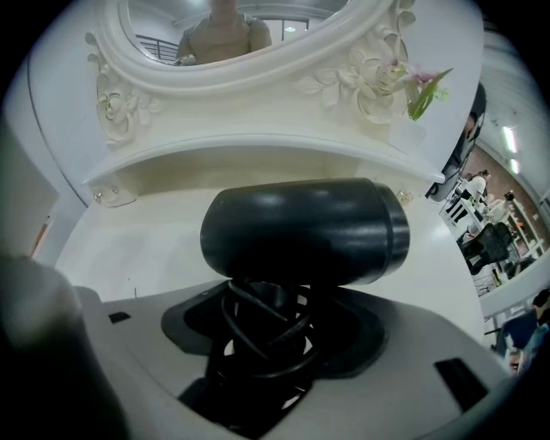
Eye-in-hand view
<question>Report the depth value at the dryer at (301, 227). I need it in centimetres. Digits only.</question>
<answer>7.0</answer>
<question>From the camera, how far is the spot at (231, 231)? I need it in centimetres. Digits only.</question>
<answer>7.8</answer>
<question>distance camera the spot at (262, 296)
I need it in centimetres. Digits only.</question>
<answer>8.8</answer>
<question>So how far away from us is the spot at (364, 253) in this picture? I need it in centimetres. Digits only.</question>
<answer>6.4</answer>
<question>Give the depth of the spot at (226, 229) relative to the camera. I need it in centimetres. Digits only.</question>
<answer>7.9</answer>
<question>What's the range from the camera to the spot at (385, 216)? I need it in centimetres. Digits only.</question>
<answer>6.1</answer>
